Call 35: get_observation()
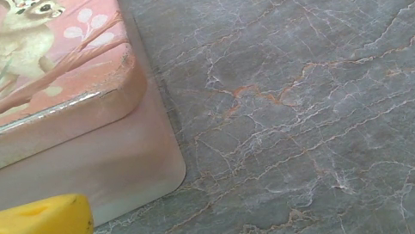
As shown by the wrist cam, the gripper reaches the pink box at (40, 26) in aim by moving up.
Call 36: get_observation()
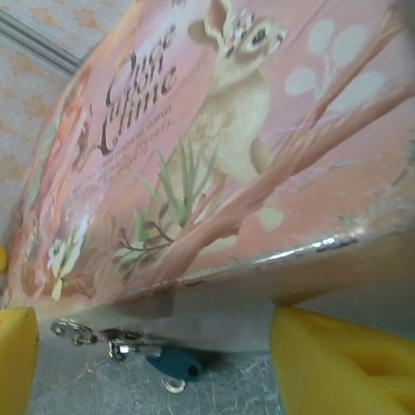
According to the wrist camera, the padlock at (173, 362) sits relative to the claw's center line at 7 cm down.
